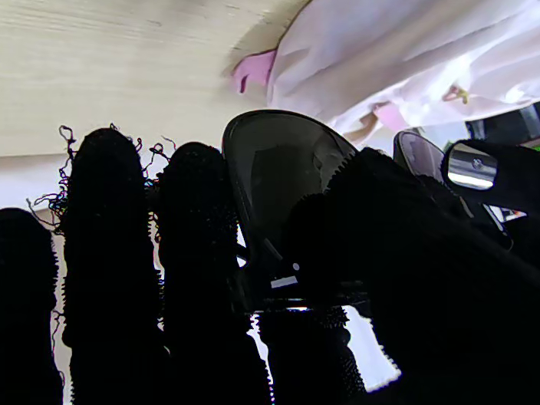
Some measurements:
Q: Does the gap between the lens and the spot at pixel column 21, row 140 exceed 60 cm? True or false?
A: False.
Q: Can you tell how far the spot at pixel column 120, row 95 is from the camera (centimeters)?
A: 38.8 cm.
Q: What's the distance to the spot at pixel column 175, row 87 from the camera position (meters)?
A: 0.408 m.
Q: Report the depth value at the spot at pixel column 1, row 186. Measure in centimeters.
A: 43.9 cm.
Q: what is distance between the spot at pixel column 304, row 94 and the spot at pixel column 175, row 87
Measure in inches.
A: 5.3 in.
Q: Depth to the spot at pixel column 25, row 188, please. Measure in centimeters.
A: 45.6 cm.
